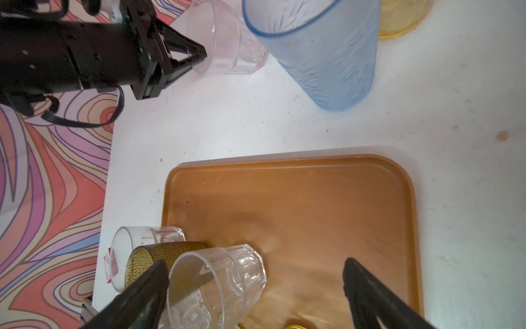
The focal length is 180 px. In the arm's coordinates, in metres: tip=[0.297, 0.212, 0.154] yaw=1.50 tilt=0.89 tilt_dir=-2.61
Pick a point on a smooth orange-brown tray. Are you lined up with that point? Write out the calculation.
Smooth orange-brown tray: pixel (316, 211)
Spot straight below the gripper: (321, 235)
Gap right in the picture ≈ -0.003 m
Gap up in the picture ≈ 0.024 m
Picture right, in the arm's axes = (cos(yaw), sin(yaw)) = (cos(1.50), sin(1.50)) = (0.071, 0.997)
Picture up, in the arm's axes = (-sin(yaw), cos(yaw)) = (-0.997, 0.071)
Move = gap right × picture right + gap up × picture up = -0.003 × (0.071, 0.997) + 0.024 × (-0.997, 0.071) = (-0.024, -0.001) m
New position = tip + move = (0.297, 0.212) + (-0.024, -0.001) = (0.273, 0.211) m
Length of the move = √((-0.024)² + (-0.001)²) = 0.024 m
Lined up (within 0.02 m)? 0.024 ≥ 0.02, so no
